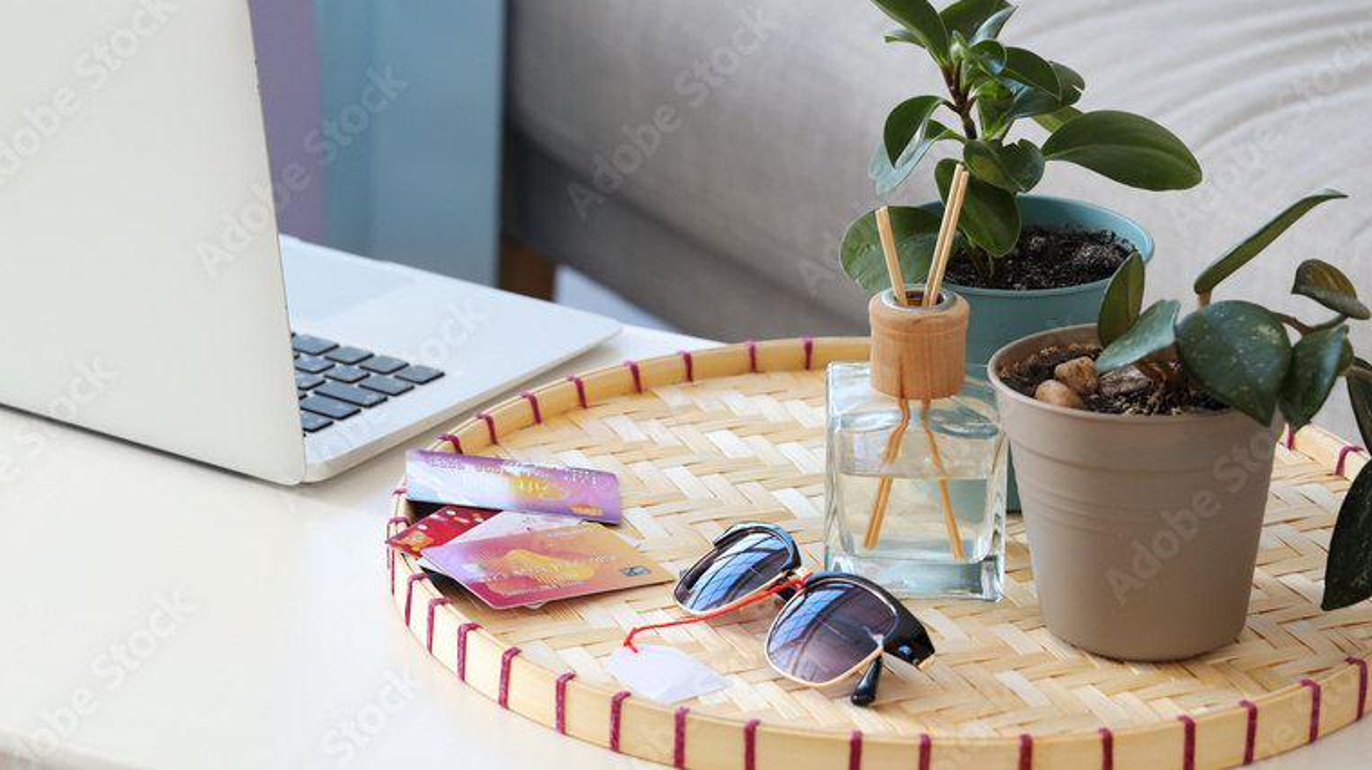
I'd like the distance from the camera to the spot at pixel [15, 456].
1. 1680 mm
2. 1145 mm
2. 1145 mm
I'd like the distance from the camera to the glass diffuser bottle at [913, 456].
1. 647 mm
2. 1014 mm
2. 1014 mm
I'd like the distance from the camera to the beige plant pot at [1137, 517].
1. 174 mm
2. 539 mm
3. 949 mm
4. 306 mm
3. 949 mm
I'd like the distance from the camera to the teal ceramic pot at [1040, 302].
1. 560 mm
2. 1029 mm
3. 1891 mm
2. 1029 mm
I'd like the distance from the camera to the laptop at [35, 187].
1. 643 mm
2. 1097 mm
2. 1097 mm
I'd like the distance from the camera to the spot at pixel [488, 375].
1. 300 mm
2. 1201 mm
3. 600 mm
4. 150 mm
2. 1201 mm
